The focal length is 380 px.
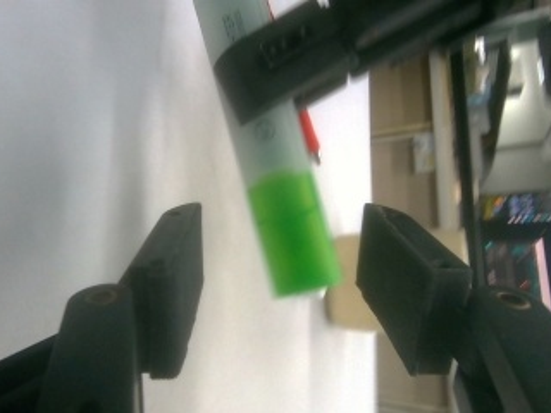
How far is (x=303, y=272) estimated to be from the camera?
12.2 centimetres

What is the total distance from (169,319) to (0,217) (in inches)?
2.60

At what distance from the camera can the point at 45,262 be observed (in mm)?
109

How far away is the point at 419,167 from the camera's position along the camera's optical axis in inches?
65.10

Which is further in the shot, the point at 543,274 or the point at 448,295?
the point at 543,274

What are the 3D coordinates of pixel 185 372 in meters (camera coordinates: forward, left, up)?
(0.164, 0.040, -0.074)

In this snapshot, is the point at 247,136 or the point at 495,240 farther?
the point at 495,240

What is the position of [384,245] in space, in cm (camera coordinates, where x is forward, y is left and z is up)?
(8.8, -2.5, -0.9)

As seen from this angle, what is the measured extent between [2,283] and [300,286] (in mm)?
87

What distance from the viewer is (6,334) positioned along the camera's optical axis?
9.8 centimetres

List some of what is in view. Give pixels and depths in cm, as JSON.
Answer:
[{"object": "green cap", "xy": [291, 233], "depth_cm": 12.2}]

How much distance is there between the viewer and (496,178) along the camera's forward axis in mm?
3269

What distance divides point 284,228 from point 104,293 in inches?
2.68

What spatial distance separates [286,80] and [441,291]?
71mm

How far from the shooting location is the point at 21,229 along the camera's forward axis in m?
0.103

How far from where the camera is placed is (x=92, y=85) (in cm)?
12.9

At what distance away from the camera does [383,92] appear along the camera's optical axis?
1779mm

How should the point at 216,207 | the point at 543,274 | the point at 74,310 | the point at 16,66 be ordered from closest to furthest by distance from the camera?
the point at 74,310 < the point at 16,66 < the point at 216,207 < the point at 543,274
